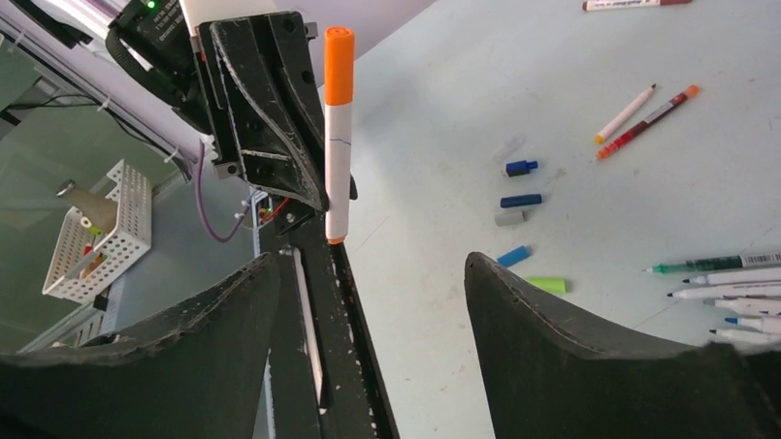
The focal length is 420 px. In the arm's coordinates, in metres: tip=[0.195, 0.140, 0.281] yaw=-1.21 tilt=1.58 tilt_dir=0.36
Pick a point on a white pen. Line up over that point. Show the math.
White pen: at (759, 275)
Spot straight below the gripper: (545, 419)
Offset right in the image ≈ 0.176 m
Offset up in the image ≈ 0.075 m
Image right, in the arm's axes = (cos(yaw), sin(yaw)) = (cos(-1.21), sin(-1.21)) = (0.353, -0.936)
Image up, in the arm's axes = (-sin(yaw), cos(yaw)) = (0.936, 0.353)
Move = offset right × image right + offset up × image up = 0.176 × (0.353, -0.936) + 0.075 × (0.936, 0.353) = (0.132, -0.138) m
New position = tip + move = (0.195, 0.140) + (0.132, -0.138) = (0.327, 0.002) m
Distance to move = √(0.132² + (-0.138)²) = 0.191 m
Lined up before moving (within 0.02 m)? 0.191 ≥ 0.02, so no
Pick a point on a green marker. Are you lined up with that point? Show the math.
Green marker: at (733, 262)
Spot straight below the gripper: (545, 419)
Offset right in the image ≈ 0.167 m
Offset up in the image ≈ 0.090 m
Image right, in the arm's axes = (cos(yaw), sin(yaw)) = (cos(-1.21), sin(-1.21)) = (0.353, -0.936)
Image up, in the arm's axes = (-sin(yaw), cos(yaw)) = (0.936, 0.353)
Move = offset right × image right + offset up × image up = 0.167 × (0.353, -0.936) + 0.090 × (0.936, 0.353) = (0.143, -0.125) m
New position = tip + move = (0.195, 0.140) + (0.143, -0.125) = (0.338, 0.015) m
Distance to move = √(0.143² + (-0.125)²) = 0.190 m
Lined up (within 0.02 m)? 0.190 ≥ 0.02, so no
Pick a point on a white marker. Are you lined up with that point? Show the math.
White marker: at (619, 120)
Spot straight below the gripper: (545, 419)
Offset right in the image ≈ 0.148 m
Offset up in the image ≈ 0.269 m
Image right, in the arm's axes = (cos(yaw), sin(yaw)) = (cos(-1.21), sin(-1.21)) = (0.353, -0.936)
Image up, in the arm's axes = (-sin(yaw), cos(yaw)) = (0.936, 0.353)
Move = offset right × image right + offset up × image up = 0.148 × (0.353, -0.936) + 0.269 × (0.936, 0.353) = (0.304, -0.044) m
New position = tip + move = (0.195, 0.140) + (0.304, -0.044) = (0.499, 0.096) m
Distance to move = √(0.304² + (-0.044)²) = 0.307 m
Lined up (within 0.02 m)? 0.307 ≥ 0.02, so no
